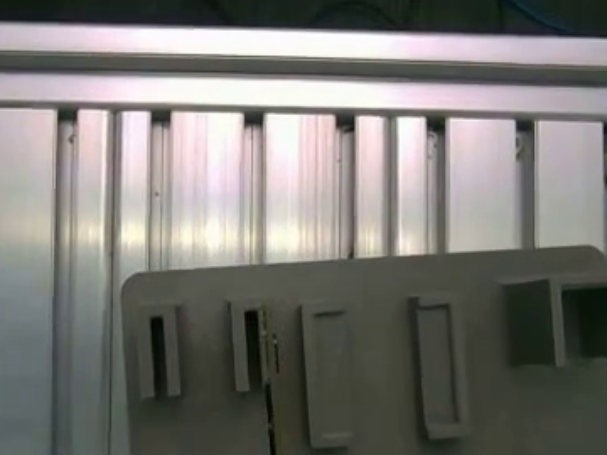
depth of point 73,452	26.4 cm.
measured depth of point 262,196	29.2 cm.
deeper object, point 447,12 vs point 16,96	Point 447,12.
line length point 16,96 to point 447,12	107.1 cm.
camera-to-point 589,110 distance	31.3 cm.
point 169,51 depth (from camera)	29.3 cm.
